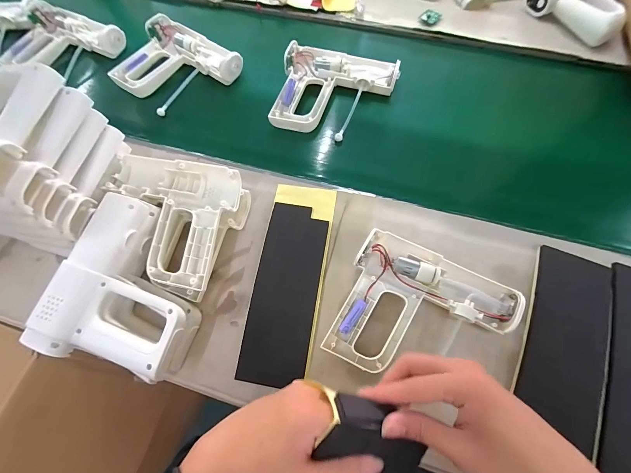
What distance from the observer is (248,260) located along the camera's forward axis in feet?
1.519

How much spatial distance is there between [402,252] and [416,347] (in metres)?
0.132

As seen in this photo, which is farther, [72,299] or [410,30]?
[410,30]

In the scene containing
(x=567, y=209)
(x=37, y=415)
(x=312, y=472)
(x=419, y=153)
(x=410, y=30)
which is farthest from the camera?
(x=567, y=209)

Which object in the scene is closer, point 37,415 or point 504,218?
point 37,415

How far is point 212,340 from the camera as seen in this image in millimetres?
422

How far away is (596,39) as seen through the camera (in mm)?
574

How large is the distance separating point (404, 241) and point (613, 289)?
0.286m

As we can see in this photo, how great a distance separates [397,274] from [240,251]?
0.239 m

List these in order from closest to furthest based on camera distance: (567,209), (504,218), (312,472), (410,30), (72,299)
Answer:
1. (312,472)
2. (72,299)
3. (410,30)
4. (567,209)
5. (504,218)

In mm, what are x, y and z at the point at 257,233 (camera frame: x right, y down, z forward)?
(-91, -4, 475)

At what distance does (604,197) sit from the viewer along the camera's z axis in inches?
47.15

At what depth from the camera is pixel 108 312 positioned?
0.410 metres

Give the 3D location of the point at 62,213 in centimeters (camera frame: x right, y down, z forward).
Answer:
(-33.9, -3.1, 40.4)

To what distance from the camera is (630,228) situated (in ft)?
4.245

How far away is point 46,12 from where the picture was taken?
659mm

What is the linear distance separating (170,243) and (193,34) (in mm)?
469

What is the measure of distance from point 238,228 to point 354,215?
0.180 metres

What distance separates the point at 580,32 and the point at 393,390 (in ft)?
2.522

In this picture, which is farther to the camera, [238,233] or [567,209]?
[567,209]

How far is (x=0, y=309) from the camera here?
0.465 metres

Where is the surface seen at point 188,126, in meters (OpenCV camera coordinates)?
(-0.270, -0.233, 0.640)

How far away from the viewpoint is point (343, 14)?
2.159 feet
